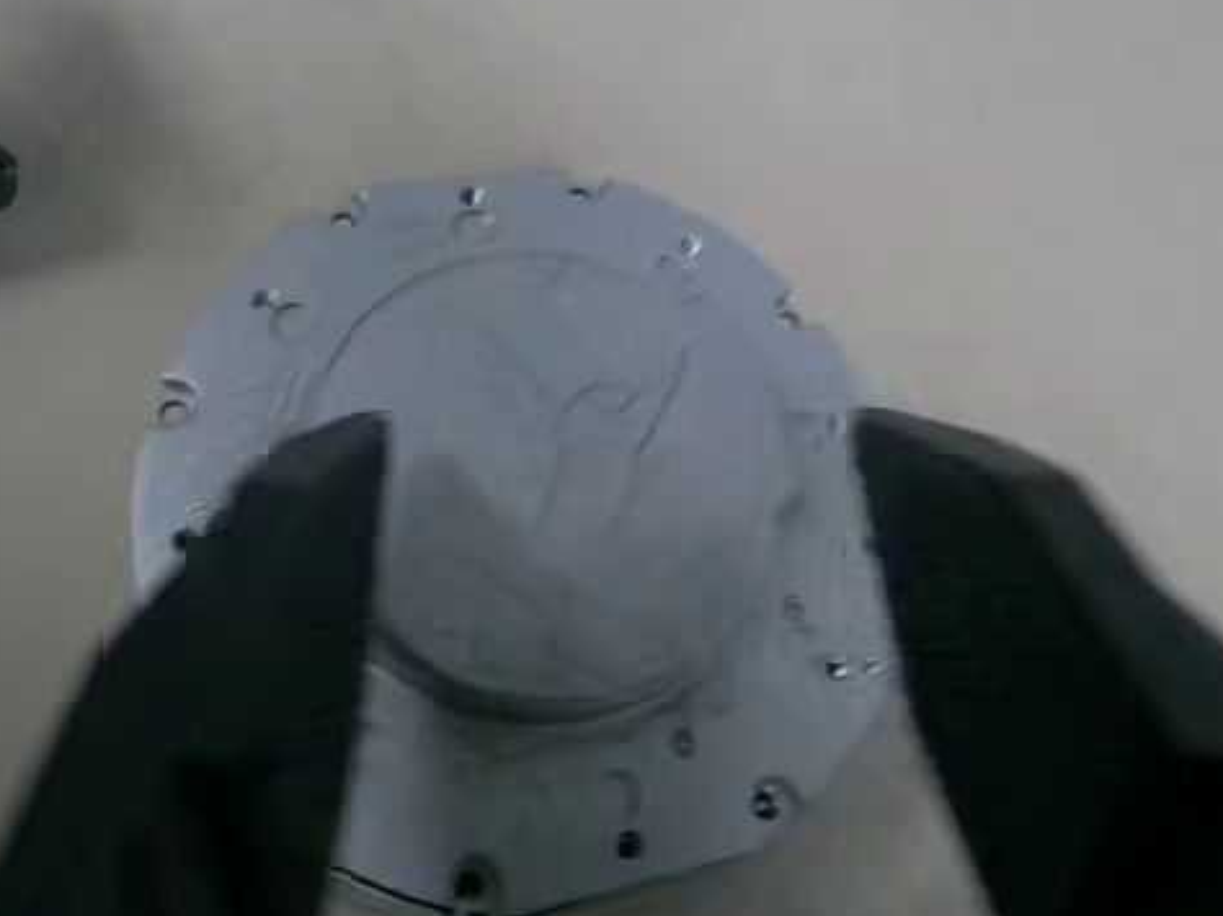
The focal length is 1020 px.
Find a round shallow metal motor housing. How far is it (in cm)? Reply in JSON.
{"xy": [633, 654], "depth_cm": 10.8}
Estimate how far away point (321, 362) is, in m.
0.127
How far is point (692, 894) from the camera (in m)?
0.109
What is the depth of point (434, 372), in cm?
12.3
